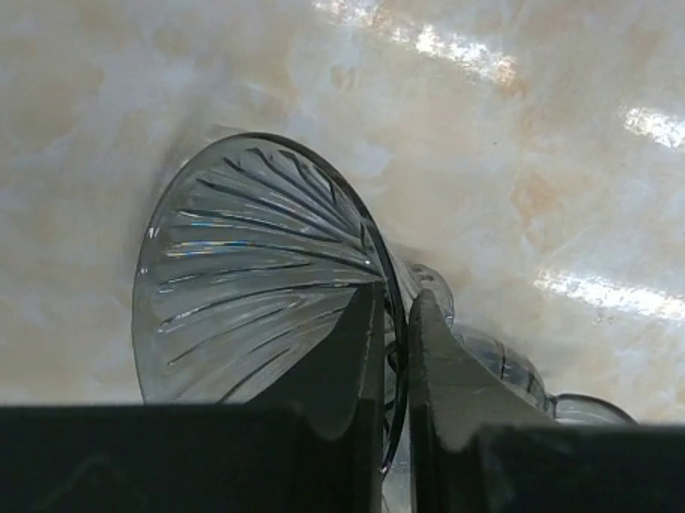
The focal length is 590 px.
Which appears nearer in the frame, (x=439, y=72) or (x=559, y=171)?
(x=439, y=72)

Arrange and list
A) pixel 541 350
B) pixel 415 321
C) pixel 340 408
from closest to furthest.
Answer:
pixel 340 408 → pixel 415 321 → pixel 541 350

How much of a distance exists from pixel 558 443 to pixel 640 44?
204 millimetres

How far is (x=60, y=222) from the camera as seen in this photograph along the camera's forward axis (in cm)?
19.7

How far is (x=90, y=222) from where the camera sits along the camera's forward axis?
199 mm

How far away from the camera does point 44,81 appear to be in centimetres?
17.3

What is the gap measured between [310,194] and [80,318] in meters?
0.104

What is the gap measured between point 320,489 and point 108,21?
161 millimetres

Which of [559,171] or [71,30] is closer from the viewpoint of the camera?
[71,30]

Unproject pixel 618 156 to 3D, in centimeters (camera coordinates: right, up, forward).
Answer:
(10.6, 3.8, 21.6)

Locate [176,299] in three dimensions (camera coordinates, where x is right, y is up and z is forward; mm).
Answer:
(-53, -14, 195)

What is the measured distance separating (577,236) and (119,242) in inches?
6.87

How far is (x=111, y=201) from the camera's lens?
0.642 feet

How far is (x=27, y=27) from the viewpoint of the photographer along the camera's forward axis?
6.47 inches

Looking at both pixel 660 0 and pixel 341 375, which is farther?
pixel 660 0

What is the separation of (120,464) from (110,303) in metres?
0.196

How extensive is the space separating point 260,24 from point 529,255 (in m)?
0.137

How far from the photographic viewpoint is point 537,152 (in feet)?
0.689

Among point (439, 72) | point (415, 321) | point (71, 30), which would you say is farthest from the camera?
point (439, 72)

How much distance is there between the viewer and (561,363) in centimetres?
27.4

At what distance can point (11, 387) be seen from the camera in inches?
9.05

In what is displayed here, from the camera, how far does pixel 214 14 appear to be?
0.555 feet

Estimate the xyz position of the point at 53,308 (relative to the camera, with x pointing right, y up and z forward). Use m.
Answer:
(-0.101, -0.018, 0.214)
